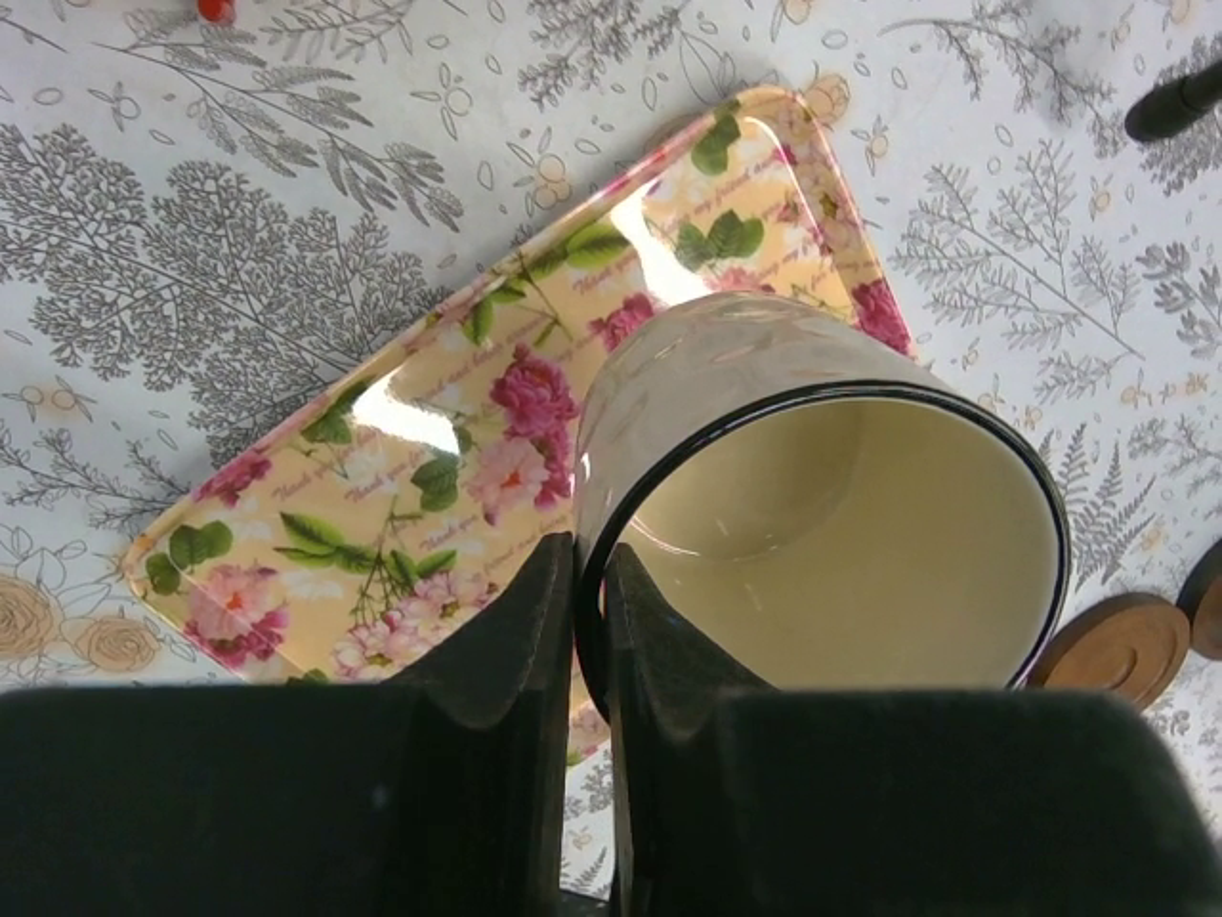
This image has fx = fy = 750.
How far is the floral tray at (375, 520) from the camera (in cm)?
27.8
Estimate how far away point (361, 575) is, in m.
0.300
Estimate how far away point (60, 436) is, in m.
0.253
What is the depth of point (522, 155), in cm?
25.3
